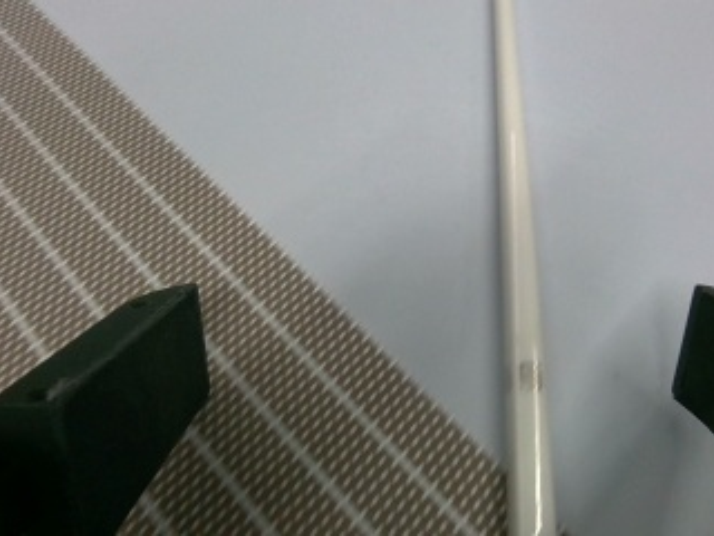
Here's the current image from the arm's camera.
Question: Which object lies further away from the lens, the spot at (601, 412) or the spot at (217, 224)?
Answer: spot at (217, 224)

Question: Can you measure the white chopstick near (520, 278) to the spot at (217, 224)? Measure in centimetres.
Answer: 7.2

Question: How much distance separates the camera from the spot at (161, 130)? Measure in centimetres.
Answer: 13.4

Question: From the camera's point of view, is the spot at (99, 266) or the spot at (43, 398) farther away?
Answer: spot at (99, 266)

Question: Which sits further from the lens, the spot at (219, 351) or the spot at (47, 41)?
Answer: spot at (47, 41)

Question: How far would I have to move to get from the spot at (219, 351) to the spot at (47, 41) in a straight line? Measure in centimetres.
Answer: 11.6

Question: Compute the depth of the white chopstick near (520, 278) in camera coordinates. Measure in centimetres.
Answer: 10.9

